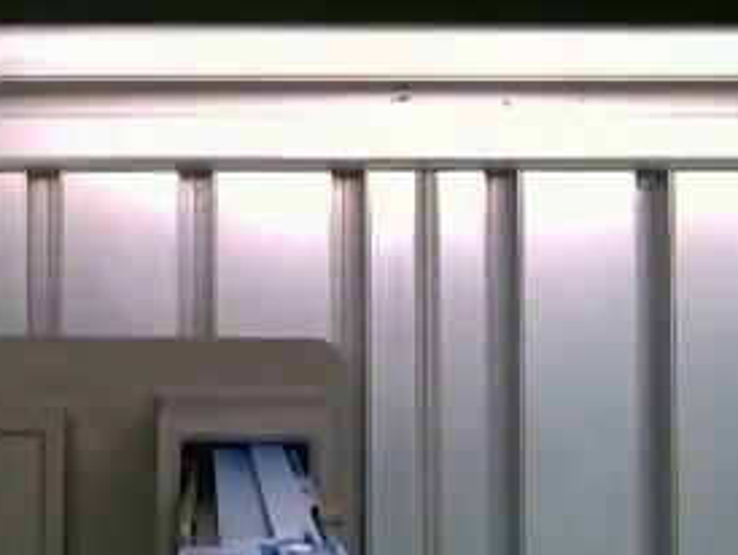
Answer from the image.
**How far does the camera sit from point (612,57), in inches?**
11.4 in.

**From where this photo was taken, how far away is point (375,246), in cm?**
28.1 cm.

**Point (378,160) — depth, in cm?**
28.0 cm.

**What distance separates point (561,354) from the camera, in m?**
0.289 m.

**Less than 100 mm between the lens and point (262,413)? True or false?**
False.

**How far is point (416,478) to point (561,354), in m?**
0.050 m.

